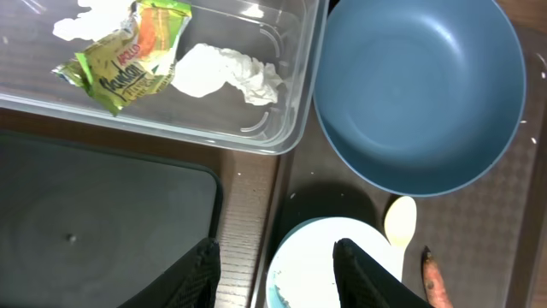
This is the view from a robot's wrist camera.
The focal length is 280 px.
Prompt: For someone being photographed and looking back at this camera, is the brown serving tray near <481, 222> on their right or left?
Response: left

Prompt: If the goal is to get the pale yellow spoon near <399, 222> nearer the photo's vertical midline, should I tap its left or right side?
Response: right

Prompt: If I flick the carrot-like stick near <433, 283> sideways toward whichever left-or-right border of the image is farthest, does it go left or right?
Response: left

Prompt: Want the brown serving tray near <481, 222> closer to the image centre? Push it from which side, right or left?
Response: right

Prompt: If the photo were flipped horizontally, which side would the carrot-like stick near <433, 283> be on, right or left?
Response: left

